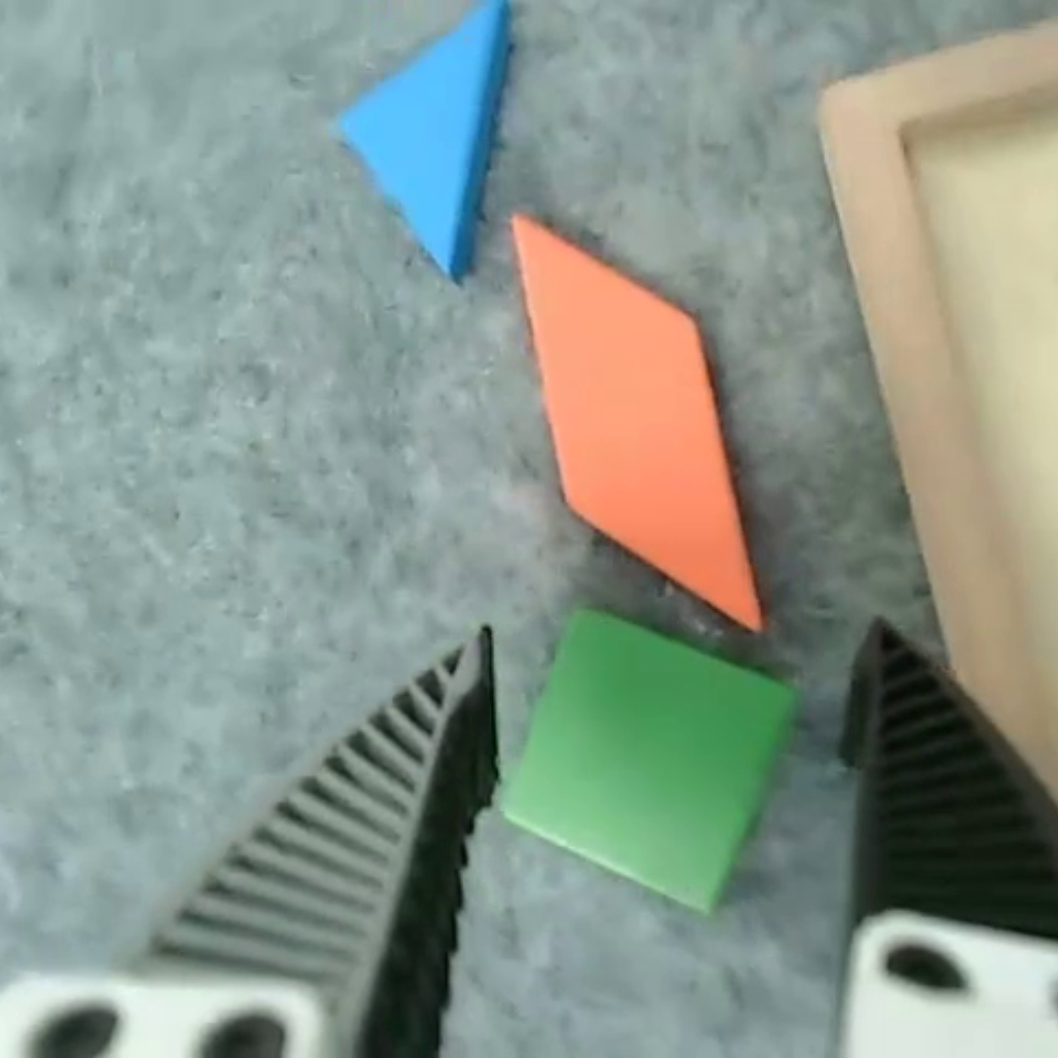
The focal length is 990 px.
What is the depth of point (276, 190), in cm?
17.5
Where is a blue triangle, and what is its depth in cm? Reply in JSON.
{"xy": [433, 126], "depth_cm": 16.2}
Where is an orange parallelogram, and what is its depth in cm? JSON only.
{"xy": [635, 417], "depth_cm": 15.1}
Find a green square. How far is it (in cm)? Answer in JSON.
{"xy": [649, 752], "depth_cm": 14.6}
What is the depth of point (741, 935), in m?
0.15
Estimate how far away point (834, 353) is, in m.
0.16
